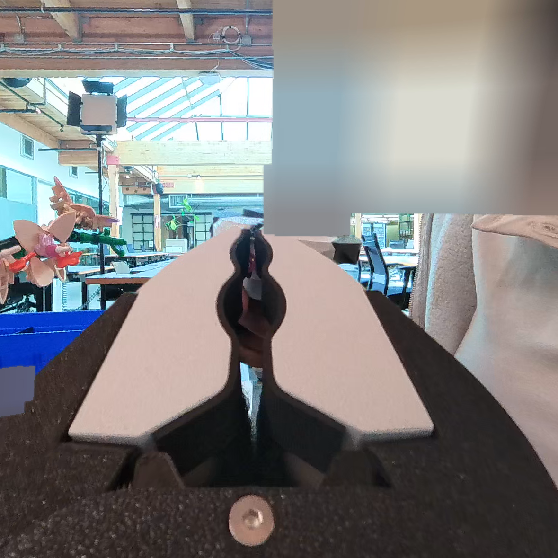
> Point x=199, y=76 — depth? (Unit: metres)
4.200
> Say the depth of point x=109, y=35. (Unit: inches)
155.9
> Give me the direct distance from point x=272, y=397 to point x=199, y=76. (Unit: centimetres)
485.0
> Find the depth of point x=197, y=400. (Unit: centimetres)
7.0
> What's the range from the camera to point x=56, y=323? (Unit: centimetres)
64.3
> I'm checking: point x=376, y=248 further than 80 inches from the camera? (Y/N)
Y
